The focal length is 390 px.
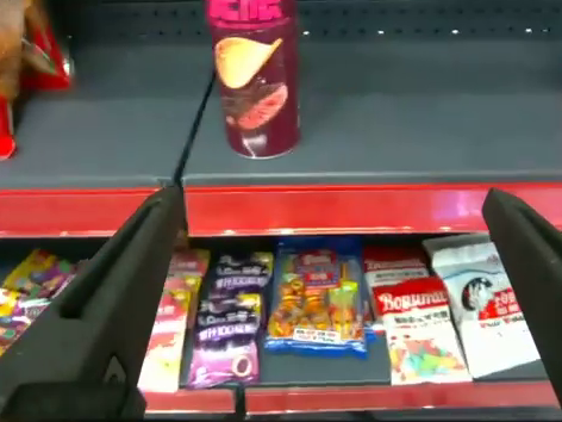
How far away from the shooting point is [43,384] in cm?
6.6

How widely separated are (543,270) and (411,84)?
38.0 cm

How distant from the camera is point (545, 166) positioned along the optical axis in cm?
30.6

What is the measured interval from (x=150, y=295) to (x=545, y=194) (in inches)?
12.32

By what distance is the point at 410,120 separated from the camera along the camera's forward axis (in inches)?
14.50

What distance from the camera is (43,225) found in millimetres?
339

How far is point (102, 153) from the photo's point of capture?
14.03 inches

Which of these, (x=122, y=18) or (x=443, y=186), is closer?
(x=443, y=186)

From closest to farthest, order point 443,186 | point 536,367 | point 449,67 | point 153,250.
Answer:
point 153,250 < point 443,186 < point 449,67 < point 536,367

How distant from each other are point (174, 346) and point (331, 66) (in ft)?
1.590

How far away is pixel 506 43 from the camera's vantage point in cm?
50.1

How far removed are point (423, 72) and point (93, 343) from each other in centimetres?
46.4

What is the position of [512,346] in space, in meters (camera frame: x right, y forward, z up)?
(0.375, 0.603, -0.219)

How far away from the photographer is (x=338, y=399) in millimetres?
597

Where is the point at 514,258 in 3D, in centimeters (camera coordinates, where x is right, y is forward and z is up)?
(6.4, 10.3, -1.3)

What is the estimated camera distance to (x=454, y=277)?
661 mm

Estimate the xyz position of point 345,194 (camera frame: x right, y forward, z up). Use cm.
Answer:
(5.2, 30.6, 1.2)

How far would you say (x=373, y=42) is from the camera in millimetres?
518

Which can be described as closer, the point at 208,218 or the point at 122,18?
the point at 208,218

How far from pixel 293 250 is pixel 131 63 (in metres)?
0.406

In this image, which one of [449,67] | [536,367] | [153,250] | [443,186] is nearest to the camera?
[153,250]

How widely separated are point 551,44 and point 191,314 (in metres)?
0.669
